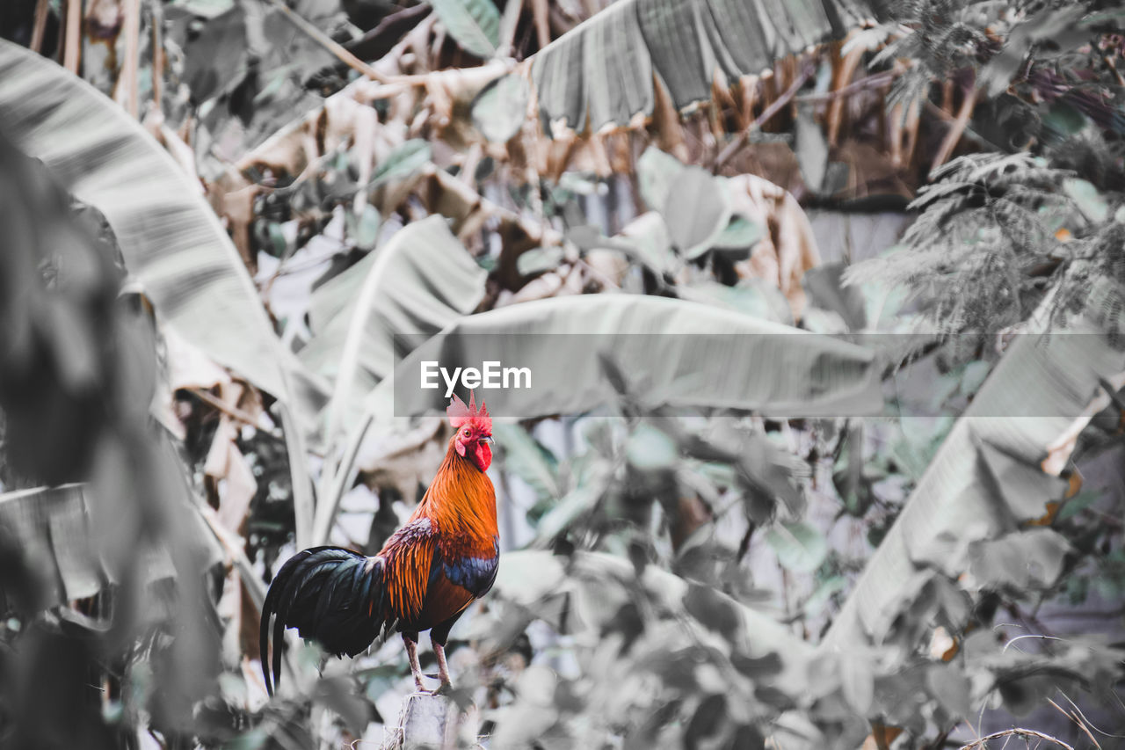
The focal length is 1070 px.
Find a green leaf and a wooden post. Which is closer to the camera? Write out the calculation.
Green leaf: pixel (651, 366), depth ≈ 228.7 cm
Wooden post: pixel (424, 724), depth ≈ 196.2 cm
Compare the depths: 196.2 < 228.7
Closer to the camera: wooden post
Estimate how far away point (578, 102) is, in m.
2.525
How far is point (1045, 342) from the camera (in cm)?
220.3
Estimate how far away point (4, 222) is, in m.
1.180
